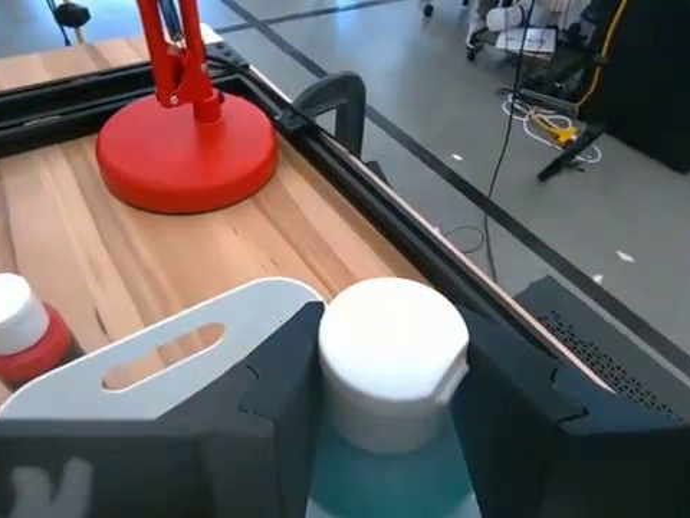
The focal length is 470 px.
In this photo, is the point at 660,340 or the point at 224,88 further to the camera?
the point at 660,340

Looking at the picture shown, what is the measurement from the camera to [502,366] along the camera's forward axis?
0.073 m

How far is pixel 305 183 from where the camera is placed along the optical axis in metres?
0.397

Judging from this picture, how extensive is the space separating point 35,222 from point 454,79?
7.693 ft

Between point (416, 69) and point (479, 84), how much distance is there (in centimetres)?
33.2

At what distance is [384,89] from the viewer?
2248 mm

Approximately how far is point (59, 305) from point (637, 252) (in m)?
1.780

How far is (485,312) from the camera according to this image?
0.303 metres

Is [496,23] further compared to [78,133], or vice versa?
[496,23]

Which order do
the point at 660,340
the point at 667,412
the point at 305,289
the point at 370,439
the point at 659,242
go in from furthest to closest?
the point at 659,242
the point at 660,340
the point at 667,412
the point at 305,289
the point at 370,439

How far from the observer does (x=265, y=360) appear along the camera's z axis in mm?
76

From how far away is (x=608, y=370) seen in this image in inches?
18.74

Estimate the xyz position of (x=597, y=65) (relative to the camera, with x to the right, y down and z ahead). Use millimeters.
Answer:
(1068, -818, 1953)

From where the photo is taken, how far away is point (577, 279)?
4.920 feet

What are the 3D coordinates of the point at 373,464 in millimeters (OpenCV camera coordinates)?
(5, 38, 87)

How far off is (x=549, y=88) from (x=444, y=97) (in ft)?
1.621

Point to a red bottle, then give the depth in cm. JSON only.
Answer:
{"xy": [6, 331], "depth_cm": 18.0}

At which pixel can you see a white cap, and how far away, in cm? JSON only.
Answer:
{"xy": [394, 346], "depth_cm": 8.2}

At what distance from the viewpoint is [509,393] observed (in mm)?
70
